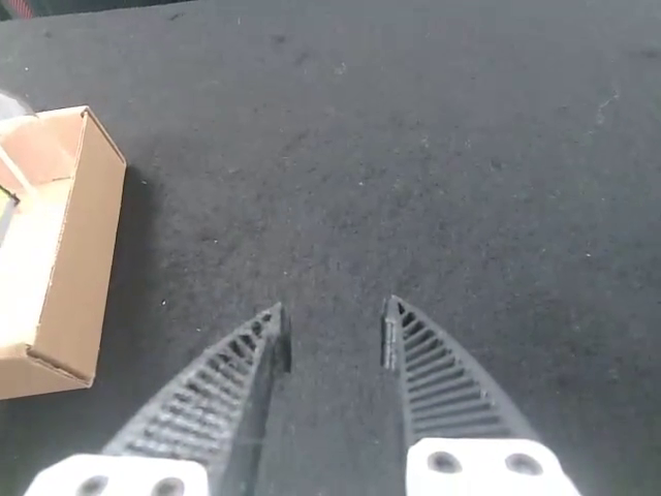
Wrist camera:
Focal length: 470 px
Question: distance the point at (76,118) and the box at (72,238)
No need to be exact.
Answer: Around 0.07m.

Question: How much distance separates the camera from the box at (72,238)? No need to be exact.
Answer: Around 0.23m.

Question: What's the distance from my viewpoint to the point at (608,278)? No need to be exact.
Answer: Around 0.23m.

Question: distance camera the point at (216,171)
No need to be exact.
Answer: Around 0.29m.

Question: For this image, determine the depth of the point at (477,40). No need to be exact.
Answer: Around 0.32m.

